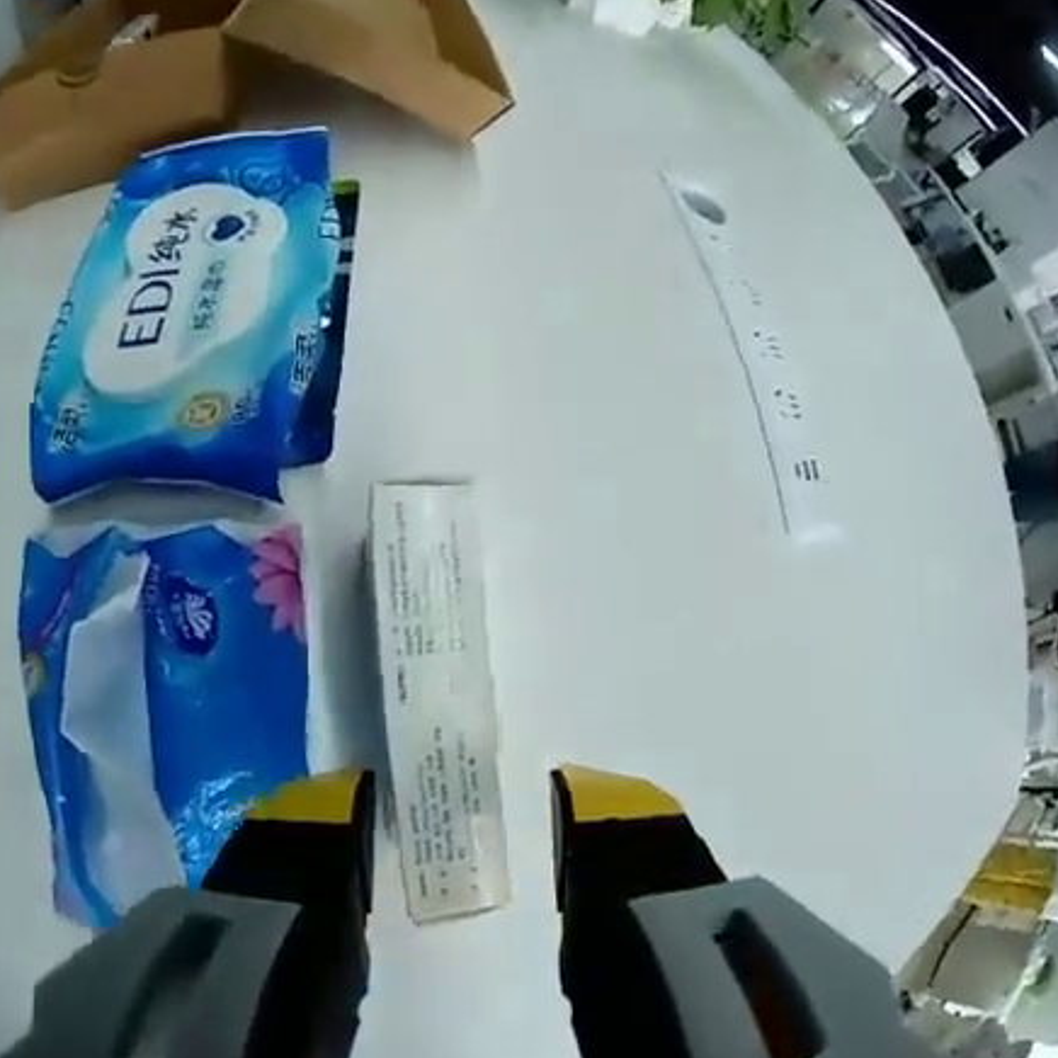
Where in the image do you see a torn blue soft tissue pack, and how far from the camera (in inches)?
156,704, 4.0 inches
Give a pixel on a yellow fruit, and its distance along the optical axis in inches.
I don't see any yellow fruit in this image.
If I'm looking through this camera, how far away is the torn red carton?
I don't see a torn red carton.
